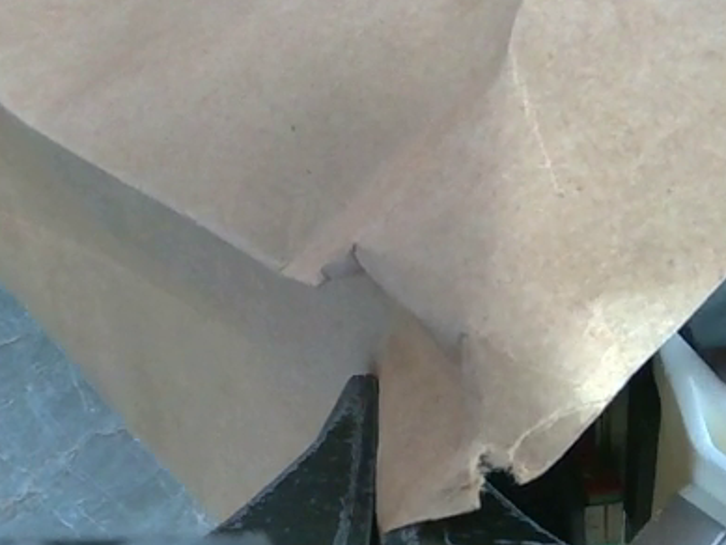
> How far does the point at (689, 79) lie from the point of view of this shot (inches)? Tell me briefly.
4.4 inches from the camera.
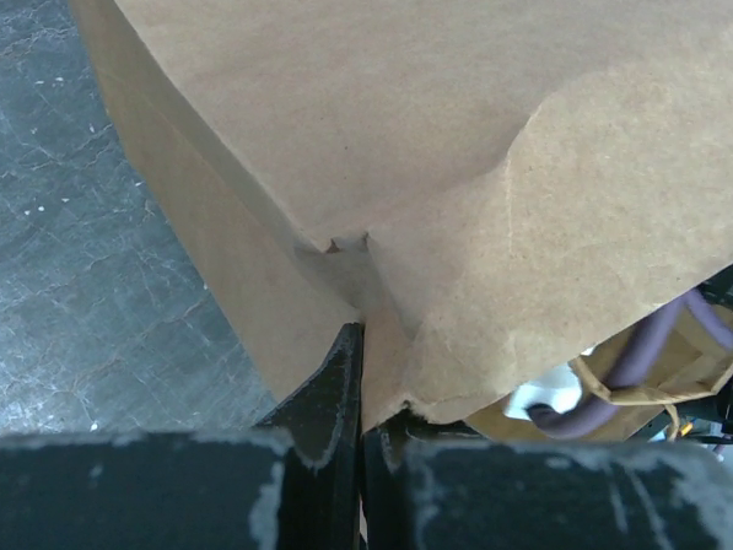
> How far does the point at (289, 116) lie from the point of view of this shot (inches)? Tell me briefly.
5.5 inches from the camera.
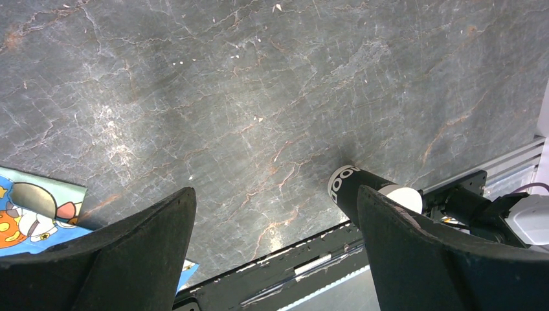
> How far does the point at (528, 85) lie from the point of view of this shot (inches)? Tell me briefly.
21.9 inches from the camera.
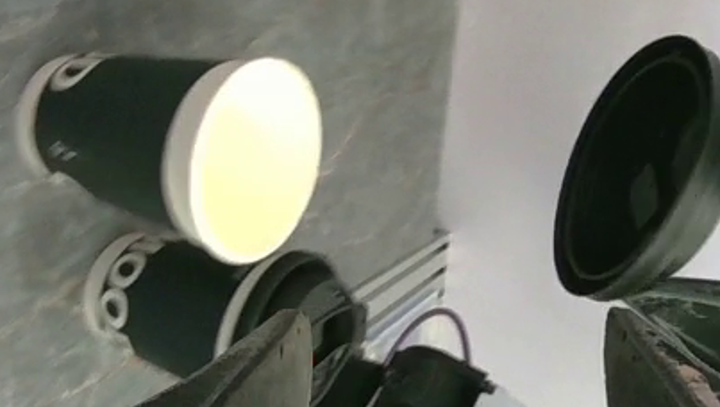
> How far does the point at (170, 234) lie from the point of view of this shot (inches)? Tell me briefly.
17.4 inches from the camera.
